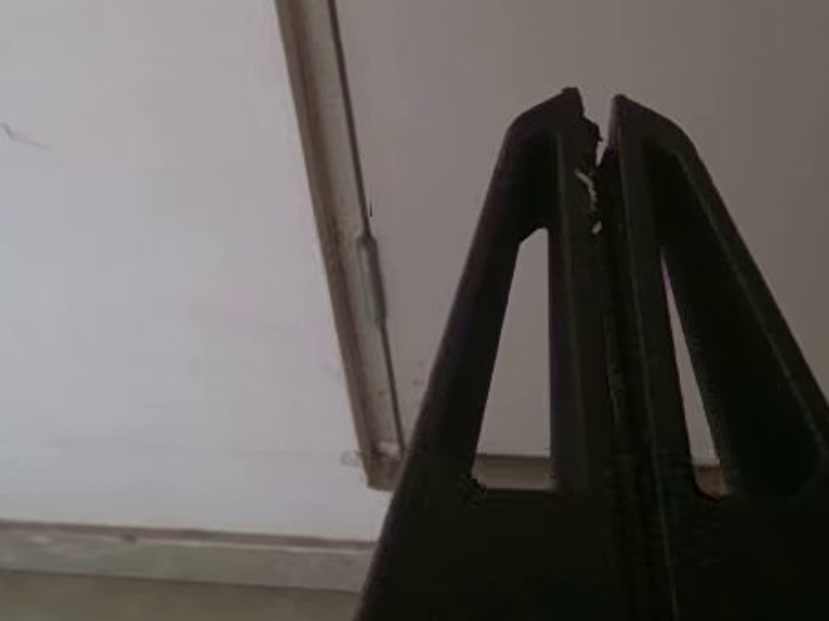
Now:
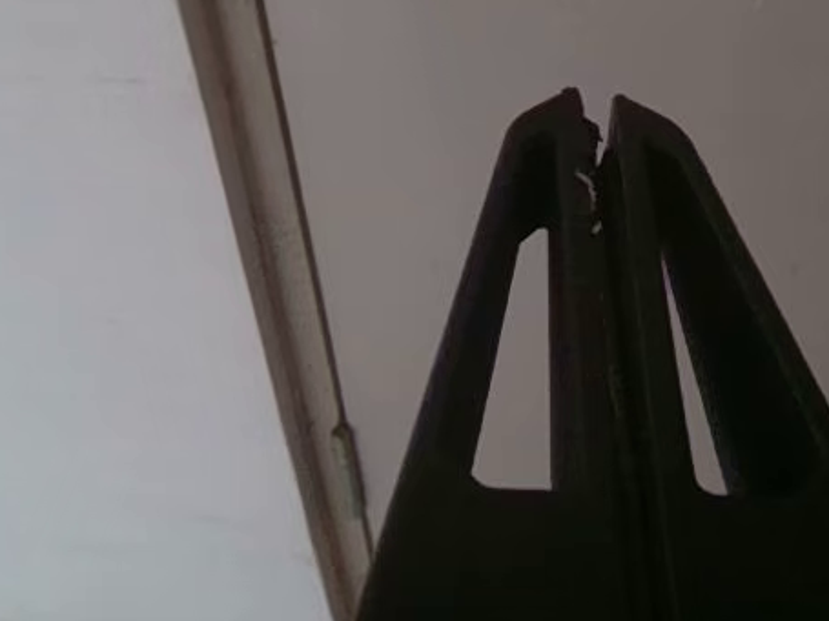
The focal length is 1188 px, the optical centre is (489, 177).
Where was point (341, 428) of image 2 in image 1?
[365, 239]
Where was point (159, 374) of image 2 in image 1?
[214, 181]
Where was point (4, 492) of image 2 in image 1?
[76, 304]
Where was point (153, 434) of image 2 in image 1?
[207, 242]
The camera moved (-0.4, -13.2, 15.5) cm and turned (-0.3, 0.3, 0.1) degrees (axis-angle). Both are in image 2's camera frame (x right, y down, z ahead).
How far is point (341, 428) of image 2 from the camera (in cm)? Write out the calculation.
Same point in image 1: (365, 239)
Lens distortion: small
Corrected for the turn = (365, 239) rotated by (0.3, -0.3, -0.1) degrees = (359, 233)
Shift in y = 233 - 428 = -195 px
Pixels from centre = 233 - 177 = 56 px
Depth = (focal length * move down - pixels from centre * move ahead) / shift = (1188 * (-13.2) - 56 * 15.5) / (-195) = (-15681.6 - 868) / (-195) = -16549.6 / (-195) = 84.9 cm
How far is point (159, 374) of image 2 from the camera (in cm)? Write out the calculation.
Same point in image 1: (214, 181)
Lens distortion: small
Corrected for the turn = (214, 181) rotated by (0.3, -0.3, -0.1) degrees = (207, 175)
Shift in y = 175 - 374 = -199 px
Pixels from centre = 175 - 177 = -2 px
Depth = (focal length * move down - pixels from centre * move ahead) / shift = (1188 * (-13.2) - (-2) * 15.5) / (-199) = (-15681.6 - (-31)) / (-199) = -15650.6 / (-199) = 78.6 cm
